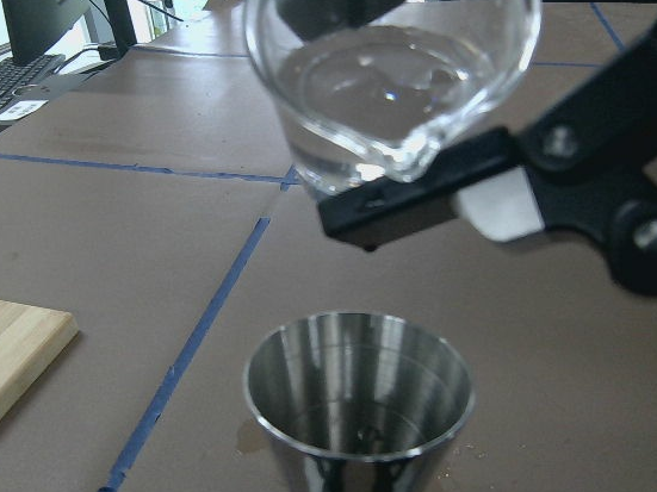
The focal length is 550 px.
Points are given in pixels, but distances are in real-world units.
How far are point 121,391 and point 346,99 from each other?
282 mm

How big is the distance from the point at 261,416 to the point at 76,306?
27.4 cm

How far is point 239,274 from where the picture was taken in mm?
442

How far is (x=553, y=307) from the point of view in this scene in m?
0.398

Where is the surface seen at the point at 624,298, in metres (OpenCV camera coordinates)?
(0.212, 0.038, 0.405)

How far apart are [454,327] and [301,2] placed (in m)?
0.285

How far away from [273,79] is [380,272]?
0.304m

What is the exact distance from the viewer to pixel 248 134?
664mm

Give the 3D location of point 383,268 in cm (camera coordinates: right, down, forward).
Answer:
(4.3, 1.8, 44.2)

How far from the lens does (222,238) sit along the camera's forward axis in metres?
0.484

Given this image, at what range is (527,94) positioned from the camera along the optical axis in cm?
73.4

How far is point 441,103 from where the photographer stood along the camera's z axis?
132 mm

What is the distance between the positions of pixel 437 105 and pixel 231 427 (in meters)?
0.250

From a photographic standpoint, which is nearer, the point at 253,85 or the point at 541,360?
the point at 541,360

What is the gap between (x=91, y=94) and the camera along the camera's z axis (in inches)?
31.38

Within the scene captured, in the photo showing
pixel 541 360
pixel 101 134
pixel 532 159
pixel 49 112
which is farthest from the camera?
pixel 49 112

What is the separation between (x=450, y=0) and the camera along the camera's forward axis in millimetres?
148

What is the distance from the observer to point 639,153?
0.396 ft

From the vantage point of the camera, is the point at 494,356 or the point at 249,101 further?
the point at 249,101

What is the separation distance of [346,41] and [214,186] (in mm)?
435

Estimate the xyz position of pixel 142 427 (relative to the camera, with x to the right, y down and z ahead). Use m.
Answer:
(-0.110, 0.108, 0.324)

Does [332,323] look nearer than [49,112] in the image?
Yes

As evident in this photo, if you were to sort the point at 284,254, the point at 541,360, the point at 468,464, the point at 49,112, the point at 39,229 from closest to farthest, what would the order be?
1. the point at 468,464
2. the point at 541,360
3. the point at 284,254
4. the point at 39,229
5. the point at 49,112
